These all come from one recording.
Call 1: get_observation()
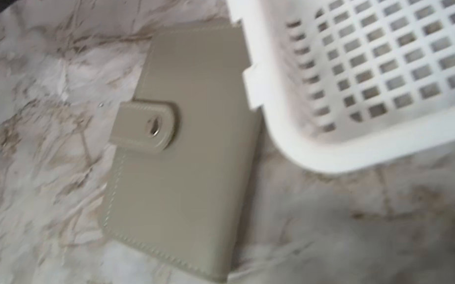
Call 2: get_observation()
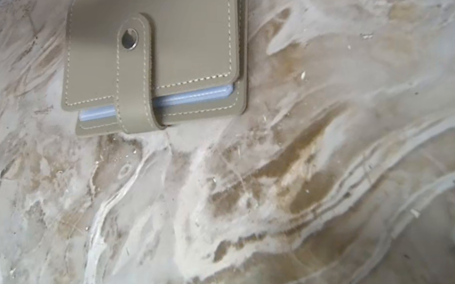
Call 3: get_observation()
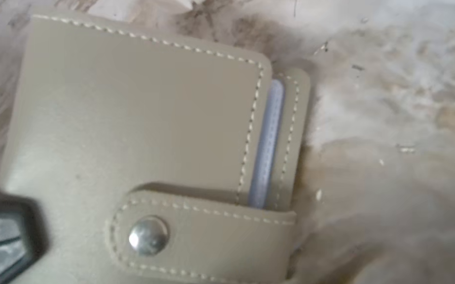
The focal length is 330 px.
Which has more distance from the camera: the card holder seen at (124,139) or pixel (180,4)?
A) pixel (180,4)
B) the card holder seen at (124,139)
A) pixel (180,4)
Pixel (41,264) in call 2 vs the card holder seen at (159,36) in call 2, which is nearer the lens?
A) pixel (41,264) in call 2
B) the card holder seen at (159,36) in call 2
B) the card holder seen at (159,36) in call 2
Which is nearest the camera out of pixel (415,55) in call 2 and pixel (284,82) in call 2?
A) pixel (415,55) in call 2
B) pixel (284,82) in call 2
A) pixel (415,55) in call 2
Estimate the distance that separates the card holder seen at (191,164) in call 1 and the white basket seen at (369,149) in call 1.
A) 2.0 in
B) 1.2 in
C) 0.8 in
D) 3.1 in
D) 3.1 in
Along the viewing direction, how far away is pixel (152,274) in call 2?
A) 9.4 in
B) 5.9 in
B) 5.9 in
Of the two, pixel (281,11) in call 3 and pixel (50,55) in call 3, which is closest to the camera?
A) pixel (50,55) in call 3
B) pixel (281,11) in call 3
A) pixel (50,55) in call 3
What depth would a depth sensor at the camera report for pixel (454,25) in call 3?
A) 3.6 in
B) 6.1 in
A) 3.6 in
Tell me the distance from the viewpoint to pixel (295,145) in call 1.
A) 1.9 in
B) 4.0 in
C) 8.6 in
B) 4.0 in
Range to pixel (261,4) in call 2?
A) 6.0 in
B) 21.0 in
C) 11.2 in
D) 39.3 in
A) 6.0 in
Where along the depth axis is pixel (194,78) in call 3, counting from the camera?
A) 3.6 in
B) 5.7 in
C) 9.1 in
A) 3.6 in
